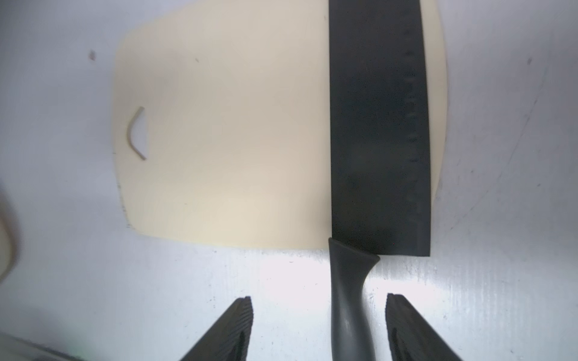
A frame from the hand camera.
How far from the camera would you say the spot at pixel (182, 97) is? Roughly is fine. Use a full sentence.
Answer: The distance between the lens and the spot at pixel (182, 97) is 177 mm.
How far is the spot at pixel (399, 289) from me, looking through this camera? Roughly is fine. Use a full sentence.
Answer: The picture puts the spot at pixel (399, 289) at a depth of 138 mm.
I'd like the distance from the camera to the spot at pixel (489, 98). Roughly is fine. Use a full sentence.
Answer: The distance between the lens and the spot at pixel (489, 98) is 119 mm.
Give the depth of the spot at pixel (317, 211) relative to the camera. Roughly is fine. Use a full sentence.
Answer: The spot at pixel (317, 211) appears at a camera distance of 150 mm.
